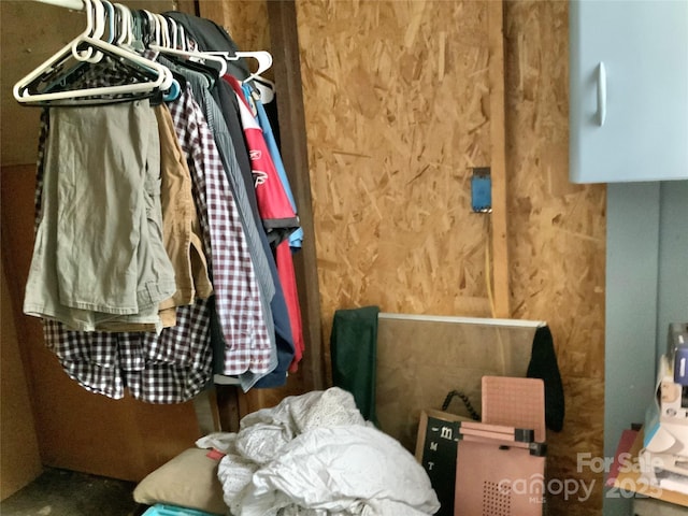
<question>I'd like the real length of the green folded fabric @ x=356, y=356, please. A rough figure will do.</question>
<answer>It measures roughly 0.3m.</answer>
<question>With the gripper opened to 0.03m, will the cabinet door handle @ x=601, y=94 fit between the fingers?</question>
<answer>Yep</answer>
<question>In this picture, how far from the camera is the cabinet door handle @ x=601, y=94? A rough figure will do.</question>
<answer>It's 2.0m away.</answer>
